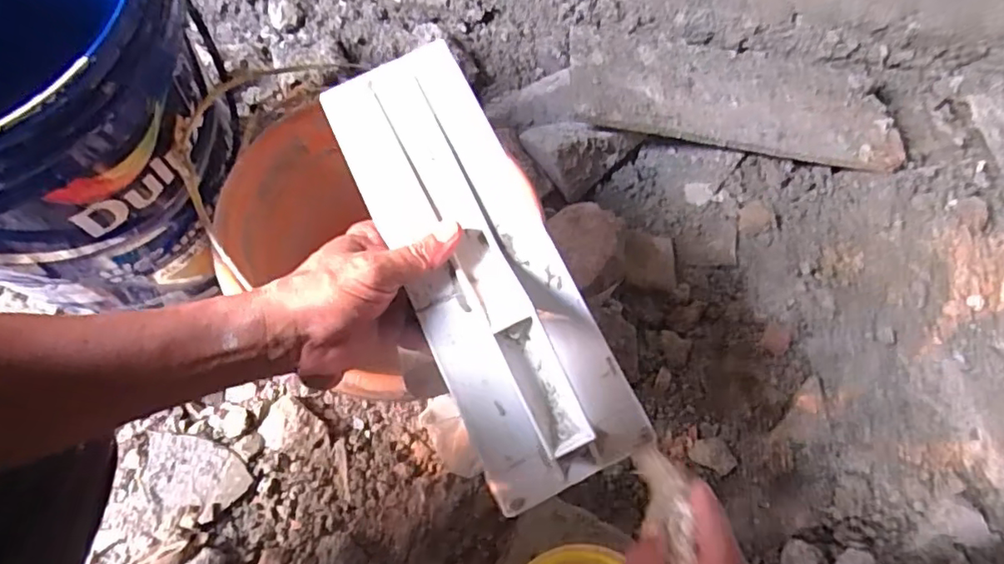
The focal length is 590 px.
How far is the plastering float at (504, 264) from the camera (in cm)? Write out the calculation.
Edges: (374, 68), (582, 481)
Physical size ~ 28.8 cm
Apparent size = sqrt((582 - 374)**2 + (481 - 68)**2) = 462 px
Depth = focal length * physical size / apparent size = 590 * 28.8 / 462 = 36.8 cm
